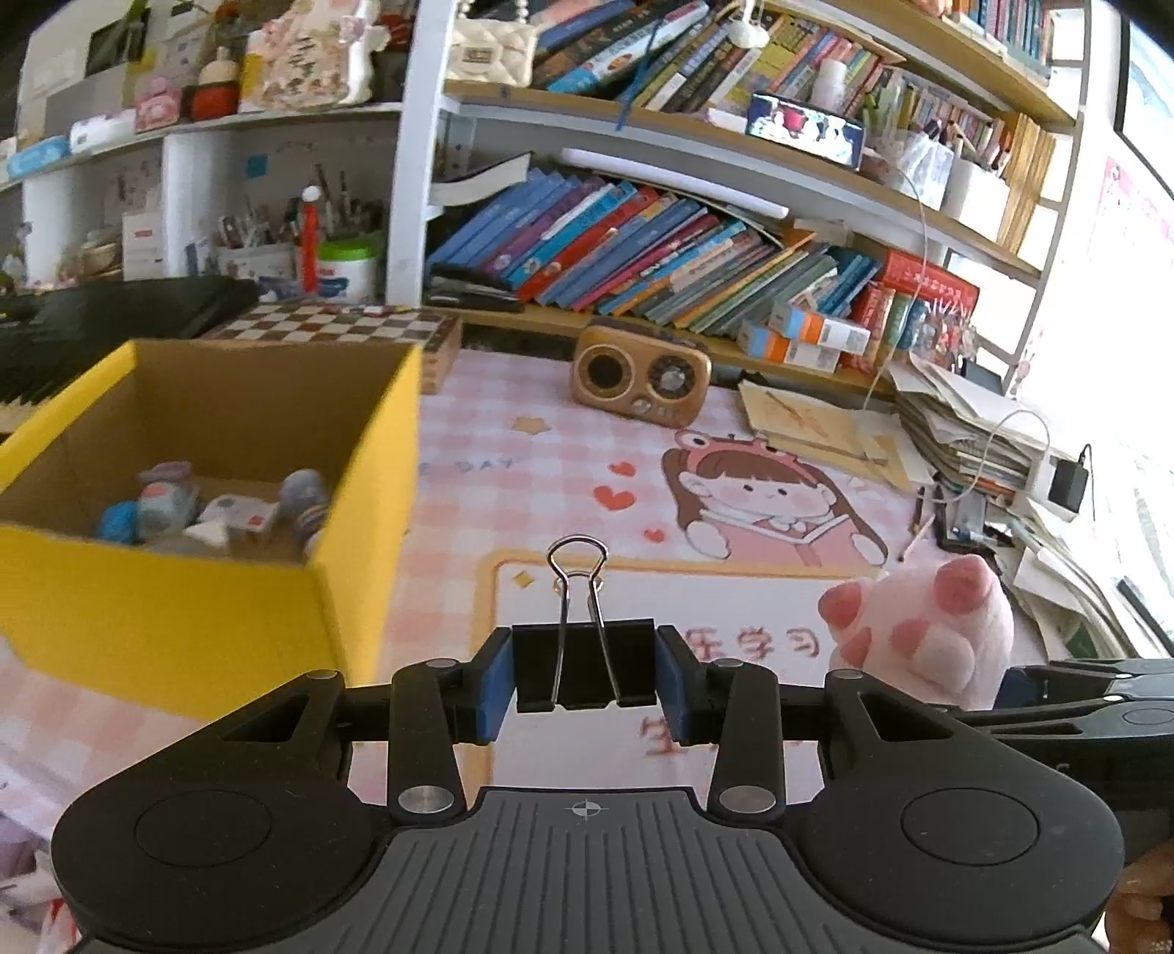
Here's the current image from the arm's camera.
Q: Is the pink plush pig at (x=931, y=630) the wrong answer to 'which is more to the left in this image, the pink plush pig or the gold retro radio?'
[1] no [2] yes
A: [2]
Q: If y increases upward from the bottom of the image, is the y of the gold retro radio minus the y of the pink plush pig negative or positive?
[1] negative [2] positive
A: [2]
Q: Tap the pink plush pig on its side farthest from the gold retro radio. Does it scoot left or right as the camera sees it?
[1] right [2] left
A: [2]
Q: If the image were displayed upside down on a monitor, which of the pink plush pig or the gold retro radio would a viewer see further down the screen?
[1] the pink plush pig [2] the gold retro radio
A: [2]
